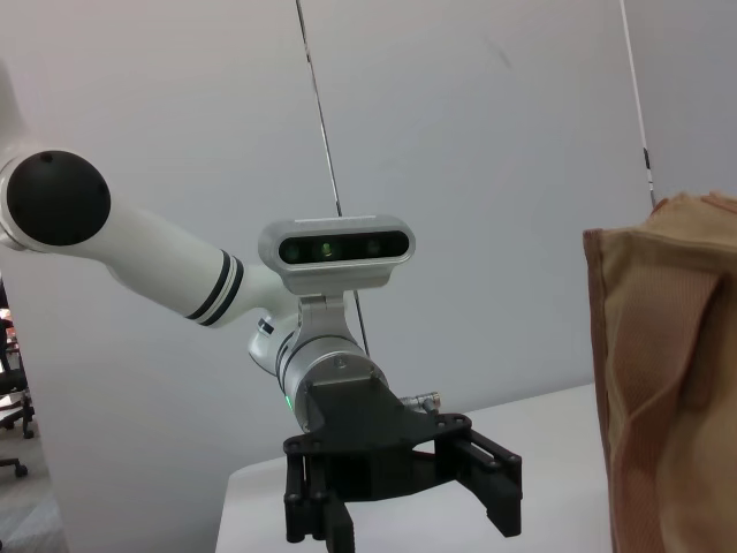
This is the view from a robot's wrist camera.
Pixel [243, 234] has a depth from the camera of 84 centimetres.
Pixel [153, 112] has a depth from the camera of 82 centimetres.
Pixel [288, 42] has a depth from the camera of 83 centimetres.
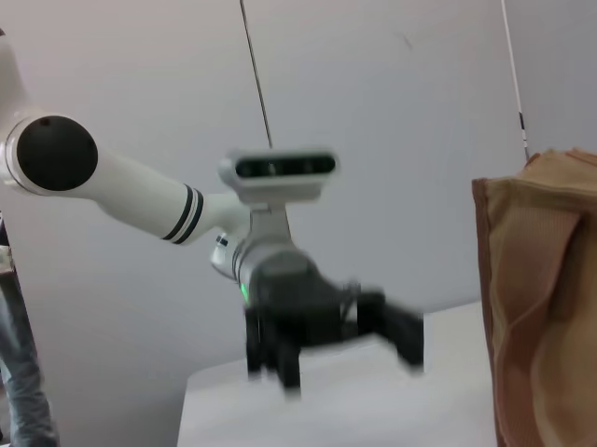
Pixel [475, 313] has a depth from the camera of 86 centimetres.
Pixel [197, 33] has a depth from the camera of 83 centimetres.
Pixel [58, 247] has a depth from the camera of 83 centimetres.
